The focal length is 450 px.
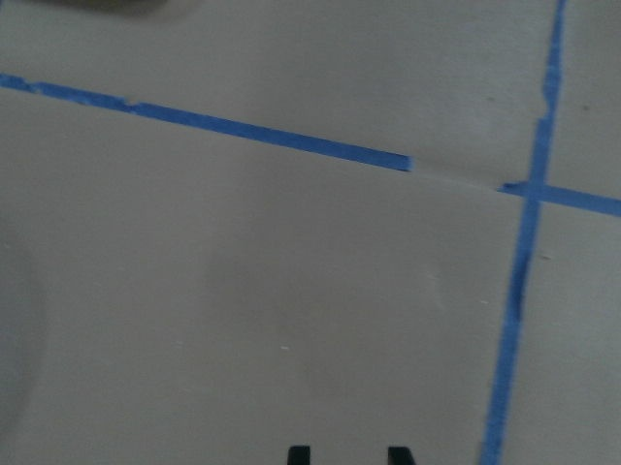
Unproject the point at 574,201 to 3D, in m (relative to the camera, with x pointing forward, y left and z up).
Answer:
(0.262, -0.154, 0.018)

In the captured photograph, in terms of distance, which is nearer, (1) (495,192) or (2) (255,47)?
(1) (495,192)

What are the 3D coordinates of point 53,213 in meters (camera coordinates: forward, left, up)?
(0.299, 0.172, 0.012)

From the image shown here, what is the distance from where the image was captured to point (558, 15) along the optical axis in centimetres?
28.6

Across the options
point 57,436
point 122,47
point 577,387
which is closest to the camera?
point 577,387

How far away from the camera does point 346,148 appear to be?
0.283 m

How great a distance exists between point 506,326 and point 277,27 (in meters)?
0.241

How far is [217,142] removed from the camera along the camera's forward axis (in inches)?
11.61

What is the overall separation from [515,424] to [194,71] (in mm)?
294

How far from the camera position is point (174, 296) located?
277 mm

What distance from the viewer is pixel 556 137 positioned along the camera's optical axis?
270mm

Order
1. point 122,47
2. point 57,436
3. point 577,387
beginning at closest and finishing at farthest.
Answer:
point 577,387 → point 57,436 → point 122,47

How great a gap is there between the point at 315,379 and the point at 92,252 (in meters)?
0.164

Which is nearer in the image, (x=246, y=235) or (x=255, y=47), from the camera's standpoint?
(x=246, y=235)

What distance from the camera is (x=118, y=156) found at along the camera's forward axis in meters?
0.302

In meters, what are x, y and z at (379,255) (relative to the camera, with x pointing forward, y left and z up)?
(0.268, -0.041, -0.015)

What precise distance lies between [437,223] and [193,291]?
154 mm

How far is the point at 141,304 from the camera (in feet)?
0.914

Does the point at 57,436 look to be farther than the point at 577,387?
Yes

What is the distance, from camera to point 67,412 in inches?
10.67

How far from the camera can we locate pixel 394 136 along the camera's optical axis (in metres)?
0.282

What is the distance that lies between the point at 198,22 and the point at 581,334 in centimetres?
31.4

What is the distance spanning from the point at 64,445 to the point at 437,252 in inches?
9.85
